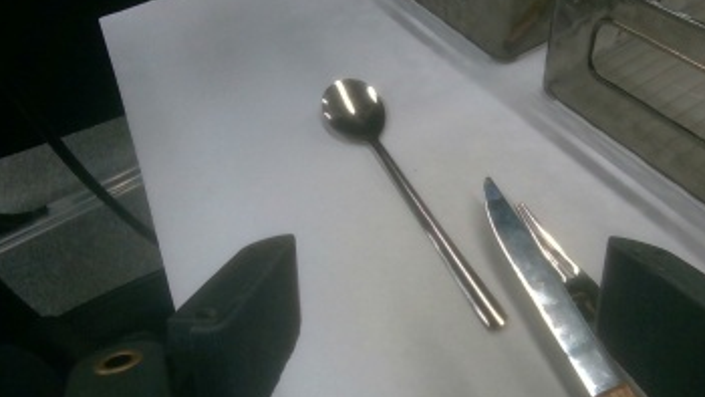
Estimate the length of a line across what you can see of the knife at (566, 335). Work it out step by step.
True size ≈ 1.3 cm
Edges: (557, 342), (584, 325)
Size in the image = sqrt((584 - 557)^2 + (342 - 325)^2) = 32 px
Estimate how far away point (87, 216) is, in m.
1.14
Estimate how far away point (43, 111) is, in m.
1.09
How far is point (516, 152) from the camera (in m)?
0.24
